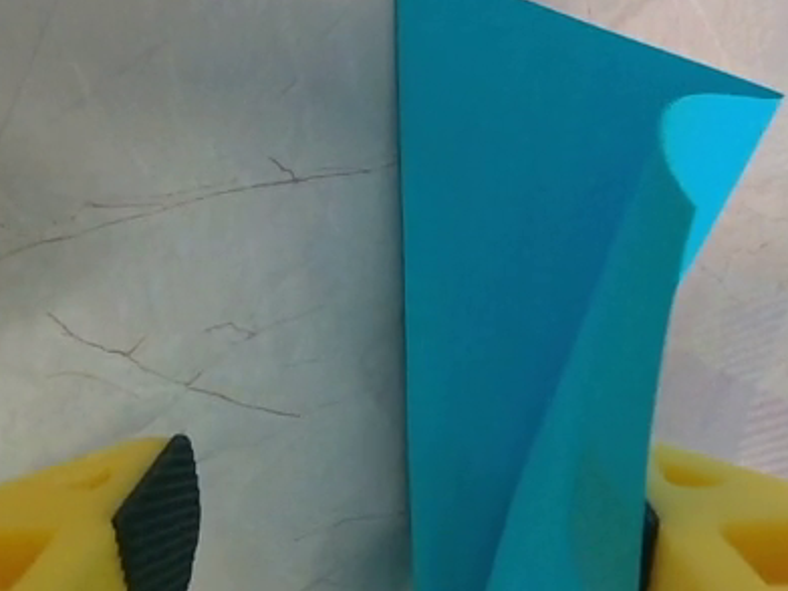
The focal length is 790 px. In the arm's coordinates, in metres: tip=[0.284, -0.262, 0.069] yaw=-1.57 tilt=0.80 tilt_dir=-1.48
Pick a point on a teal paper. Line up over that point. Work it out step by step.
Teal paper: at (524, 83)
Going straight down, the gripper lands at: (152, 314)
Offset right in the picture ~ 0.048 m
Offset up in the picture ~ 0.035 m
Picture right, in the arm's axes = (cos(yaw), sin(yaw)) = (cos(-1.57), sin(-1.57)) = (0.001, -1.000)
Picture up, in the arm's axes = (-sin(yaw), cos(yaw)) = (1.000, 0.001)
Move = offset right * picture right + offset up * picture up = 0.048 * (0.001, -1.000) + 0.035 * (1.000, 0.001) = (0.035, -0.048) m
New position = tip + move = (0.284, -0.262) + (0.035, -0.048) = (0.319, -0.310) m
Distance to move = sqrt(0.035**2 + (-0.048)**2) = 0.059 m
Lined up already (within 0.02 m)? 0.059 >= 0.02, so no
